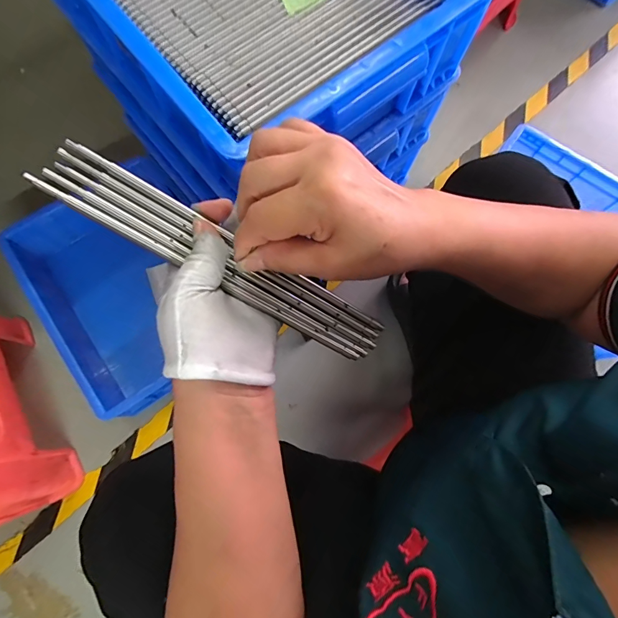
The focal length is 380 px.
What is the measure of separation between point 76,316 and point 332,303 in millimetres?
652

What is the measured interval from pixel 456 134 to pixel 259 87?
78.7cm

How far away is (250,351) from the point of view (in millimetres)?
245

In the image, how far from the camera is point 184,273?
0.240 metres

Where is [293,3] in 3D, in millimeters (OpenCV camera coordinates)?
(-16, -300, 378)

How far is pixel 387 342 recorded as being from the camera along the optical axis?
2.656 feet

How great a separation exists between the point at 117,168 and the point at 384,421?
2.089 feet

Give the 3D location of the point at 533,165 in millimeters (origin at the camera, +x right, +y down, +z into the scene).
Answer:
(221, -142, 379)

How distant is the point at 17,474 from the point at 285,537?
51.2 centimetres

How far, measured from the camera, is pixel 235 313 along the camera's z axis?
0.844 ft

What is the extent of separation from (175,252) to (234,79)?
0.616 ft

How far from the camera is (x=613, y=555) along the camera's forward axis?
15.8 cm

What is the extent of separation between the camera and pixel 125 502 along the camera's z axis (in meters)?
0.325

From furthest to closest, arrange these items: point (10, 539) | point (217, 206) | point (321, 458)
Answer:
point (10, 539) → point (321, 458) → point (217, 206)

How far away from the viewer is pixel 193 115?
0.945 feet

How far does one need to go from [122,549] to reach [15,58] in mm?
1090

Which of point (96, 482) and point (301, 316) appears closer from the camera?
point (301, 316)

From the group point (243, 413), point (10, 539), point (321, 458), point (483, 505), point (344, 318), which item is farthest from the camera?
point (10, 539)

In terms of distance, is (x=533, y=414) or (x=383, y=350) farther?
(x=383, y=350)

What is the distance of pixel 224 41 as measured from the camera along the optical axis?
1.191 ft

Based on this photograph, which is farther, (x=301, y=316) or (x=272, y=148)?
(x=301, y=316)

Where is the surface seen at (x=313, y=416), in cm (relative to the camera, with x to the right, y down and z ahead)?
(0.9, 20.6, 73.9)

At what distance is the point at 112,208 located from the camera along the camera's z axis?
0.843ft
